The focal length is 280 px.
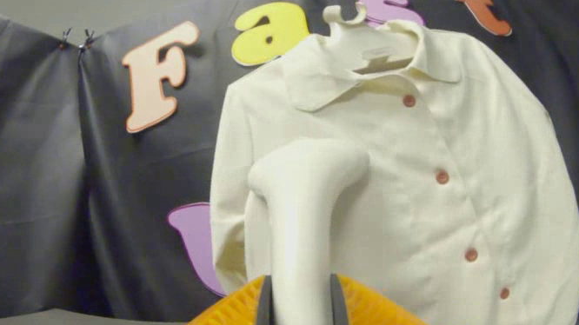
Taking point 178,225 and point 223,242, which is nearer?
point 223,242

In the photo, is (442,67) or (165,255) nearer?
(442,67)

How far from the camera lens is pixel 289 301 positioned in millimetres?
117

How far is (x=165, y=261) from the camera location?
62.3 cm

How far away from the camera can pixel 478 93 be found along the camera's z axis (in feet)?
0.967

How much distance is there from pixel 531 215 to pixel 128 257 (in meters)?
0.814

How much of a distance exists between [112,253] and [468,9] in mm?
1390

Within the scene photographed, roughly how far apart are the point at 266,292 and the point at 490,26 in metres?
1.084

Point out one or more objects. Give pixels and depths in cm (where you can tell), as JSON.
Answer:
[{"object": "hanger", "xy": [370, 45]}, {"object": "garment steamer", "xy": [299, 249], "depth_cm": 13.5}, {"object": "shirt", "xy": [438, 179], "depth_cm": 26.2}, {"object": "booth wall", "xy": [3, 162]}]

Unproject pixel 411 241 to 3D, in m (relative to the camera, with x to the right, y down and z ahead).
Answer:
(0.115, 0.087, 0.245)

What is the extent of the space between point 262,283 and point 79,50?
1.104m

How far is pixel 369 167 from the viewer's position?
27.2 centimetres

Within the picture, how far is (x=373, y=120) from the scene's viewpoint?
0.945ft

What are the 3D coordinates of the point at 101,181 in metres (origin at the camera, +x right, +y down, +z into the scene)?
(-0.505, 0.060, 0.644)

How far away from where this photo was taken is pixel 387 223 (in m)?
0.253

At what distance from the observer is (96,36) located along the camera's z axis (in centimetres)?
80.6

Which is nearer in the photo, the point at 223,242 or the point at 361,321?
the point at 361,321

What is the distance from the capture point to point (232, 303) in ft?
0.359
